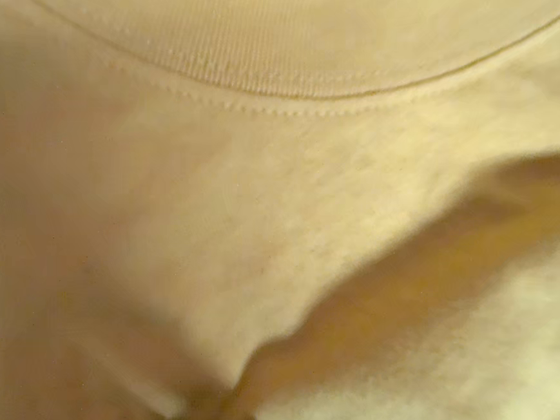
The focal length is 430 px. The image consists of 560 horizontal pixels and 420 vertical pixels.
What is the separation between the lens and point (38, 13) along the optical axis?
0.275 feet

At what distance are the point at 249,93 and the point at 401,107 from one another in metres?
0.033

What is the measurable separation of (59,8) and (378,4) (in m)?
0.067

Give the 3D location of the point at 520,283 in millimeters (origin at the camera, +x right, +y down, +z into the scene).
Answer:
(48, 14, 99)

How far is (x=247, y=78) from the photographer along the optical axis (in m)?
0.092

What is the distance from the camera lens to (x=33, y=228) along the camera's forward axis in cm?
9.2

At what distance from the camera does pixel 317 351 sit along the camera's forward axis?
10.1 cm

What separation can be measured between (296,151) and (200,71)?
2.6 cm

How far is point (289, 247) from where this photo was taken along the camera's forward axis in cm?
10.0

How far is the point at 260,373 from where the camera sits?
100 mm

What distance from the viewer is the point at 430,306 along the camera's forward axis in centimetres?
10.0

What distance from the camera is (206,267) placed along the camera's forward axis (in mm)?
98

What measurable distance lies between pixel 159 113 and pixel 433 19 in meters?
0.061

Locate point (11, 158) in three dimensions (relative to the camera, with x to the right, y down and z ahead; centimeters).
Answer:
(-6.0, -1.1, 8.9)

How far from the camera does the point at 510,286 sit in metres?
0.099

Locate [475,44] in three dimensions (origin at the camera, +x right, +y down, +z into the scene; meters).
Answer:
(0.040, -0.033, 0.099)

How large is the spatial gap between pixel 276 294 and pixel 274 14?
5.7 cm

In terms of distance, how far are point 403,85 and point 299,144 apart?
0.024 m
